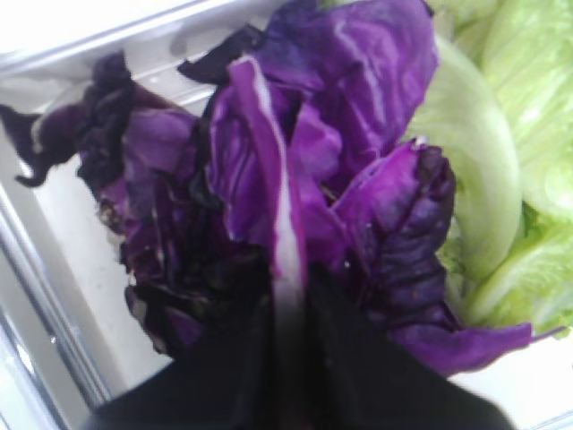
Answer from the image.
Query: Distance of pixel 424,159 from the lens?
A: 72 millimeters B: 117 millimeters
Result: B
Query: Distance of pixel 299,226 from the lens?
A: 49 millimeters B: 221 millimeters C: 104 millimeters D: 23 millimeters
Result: C
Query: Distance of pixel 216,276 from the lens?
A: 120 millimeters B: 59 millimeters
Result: A
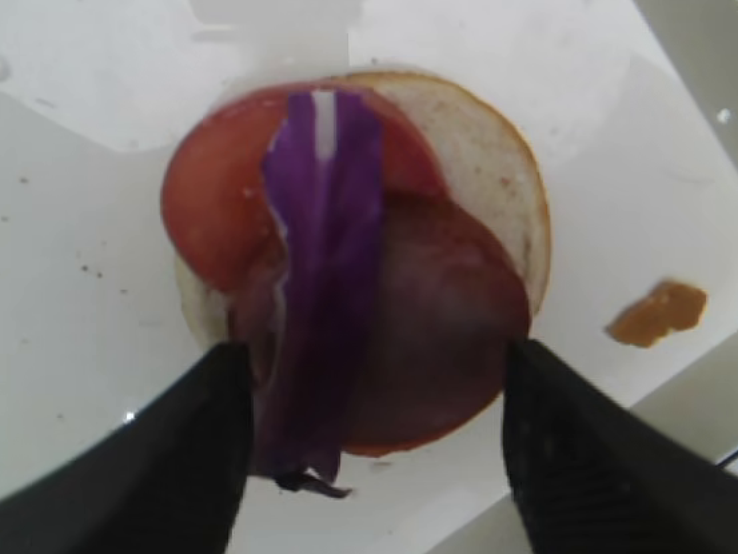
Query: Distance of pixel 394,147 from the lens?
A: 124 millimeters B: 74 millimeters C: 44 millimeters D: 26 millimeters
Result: A
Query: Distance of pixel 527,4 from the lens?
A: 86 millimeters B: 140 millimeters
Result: B
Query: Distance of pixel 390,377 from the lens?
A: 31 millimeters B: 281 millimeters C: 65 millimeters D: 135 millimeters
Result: D
